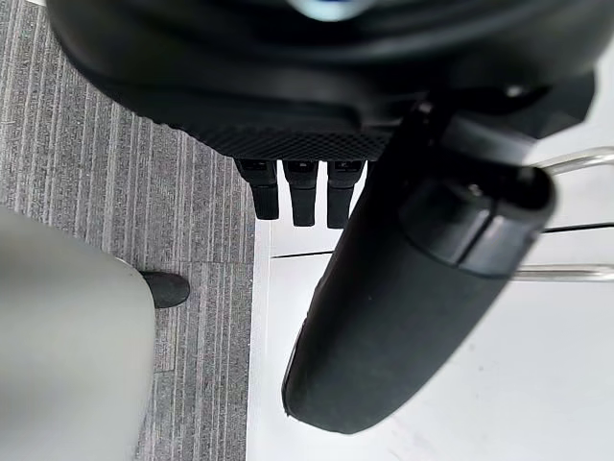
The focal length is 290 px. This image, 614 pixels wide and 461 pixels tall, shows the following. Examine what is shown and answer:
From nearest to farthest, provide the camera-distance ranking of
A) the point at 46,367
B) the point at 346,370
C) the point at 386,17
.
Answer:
the point at 386,17 → the point at 346,370 → the point at 46,367

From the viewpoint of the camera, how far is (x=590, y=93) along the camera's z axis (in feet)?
0.173

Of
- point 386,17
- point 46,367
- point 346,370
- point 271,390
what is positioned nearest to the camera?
point 386,17

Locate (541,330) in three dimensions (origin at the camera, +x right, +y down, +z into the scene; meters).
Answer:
(0.144, 0.056, 0.187)

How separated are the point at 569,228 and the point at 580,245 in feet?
0.042

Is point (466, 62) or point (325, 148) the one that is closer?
point (466, 62)

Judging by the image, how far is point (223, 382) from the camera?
623 millimetres

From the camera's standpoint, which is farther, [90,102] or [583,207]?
[90,102]

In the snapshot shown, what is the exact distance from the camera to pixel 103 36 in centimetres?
4.3

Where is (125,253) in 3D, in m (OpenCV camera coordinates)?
(-0.380, 0.018, 0.561)

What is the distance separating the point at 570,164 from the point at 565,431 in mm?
164

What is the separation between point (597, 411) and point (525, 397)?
0.039 meters

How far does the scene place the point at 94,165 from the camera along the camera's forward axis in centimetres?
55.1

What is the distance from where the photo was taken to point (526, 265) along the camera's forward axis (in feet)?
0.642

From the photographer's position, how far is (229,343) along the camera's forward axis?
2.087ft

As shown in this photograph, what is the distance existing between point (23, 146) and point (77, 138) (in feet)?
0.273

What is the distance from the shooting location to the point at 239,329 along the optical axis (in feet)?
2.130

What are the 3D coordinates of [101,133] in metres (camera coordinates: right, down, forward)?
(-0.428, -0.217, 0.562)

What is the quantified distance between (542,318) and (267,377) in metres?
0.496

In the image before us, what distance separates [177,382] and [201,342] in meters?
0.085

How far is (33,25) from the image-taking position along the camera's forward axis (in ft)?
1.695

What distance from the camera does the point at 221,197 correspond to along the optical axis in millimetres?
656
